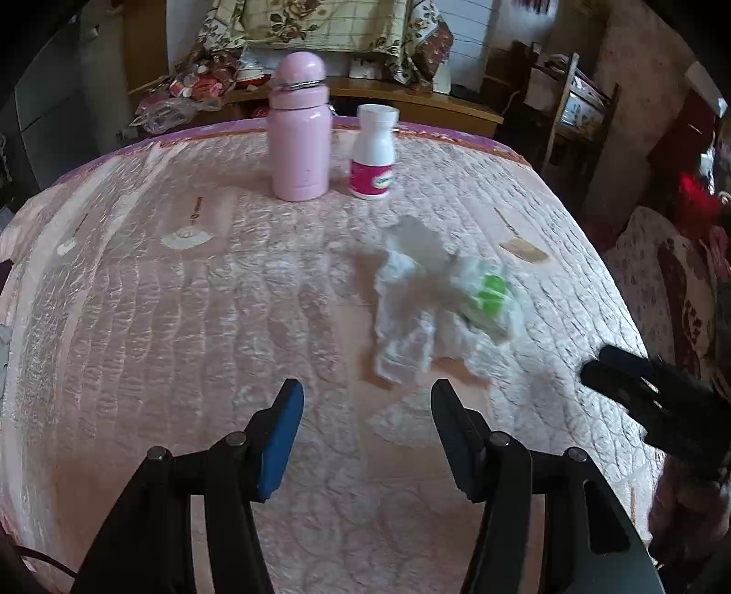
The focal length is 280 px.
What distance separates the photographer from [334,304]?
217 millimetres

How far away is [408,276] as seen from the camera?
8.45 inches

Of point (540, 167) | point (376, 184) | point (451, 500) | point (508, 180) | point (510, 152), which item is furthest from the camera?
point (540, 167)

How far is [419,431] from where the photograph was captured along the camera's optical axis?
167 millimetres

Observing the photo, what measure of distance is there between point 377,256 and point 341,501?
7.84 inches

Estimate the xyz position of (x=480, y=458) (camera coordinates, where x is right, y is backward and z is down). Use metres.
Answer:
(0.034, -0.069, 0.042)

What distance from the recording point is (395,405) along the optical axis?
17.6 centimetres

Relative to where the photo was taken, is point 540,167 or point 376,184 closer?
point 376,184

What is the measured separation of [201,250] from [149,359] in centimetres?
12.0

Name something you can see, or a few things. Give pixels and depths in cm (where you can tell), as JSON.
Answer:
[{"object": "pink label", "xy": [370, 178], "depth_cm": 28.0}, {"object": "pink quilted table", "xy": [182, 320], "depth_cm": 19.5}, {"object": "patterned sofa", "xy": [675, 284]}, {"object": "pink flask", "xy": [299, 132], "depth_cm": 22.4}]

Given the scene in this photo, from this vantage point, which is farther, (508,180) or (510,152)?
(510,152)

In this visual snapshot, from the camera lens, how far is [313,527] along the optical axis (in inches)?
4.98

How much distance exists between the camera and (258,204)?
0.939 feet

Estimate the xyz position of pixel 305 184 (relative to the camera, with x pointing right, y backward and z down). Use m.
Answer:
(-0.065, -0.277, -0.139)

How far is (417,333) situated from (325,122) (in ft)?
0.729

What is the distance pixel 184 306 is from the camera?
0.202m

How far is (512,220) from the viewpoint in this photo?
0.322 metres

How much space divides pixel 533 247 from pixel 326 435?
1.016ft
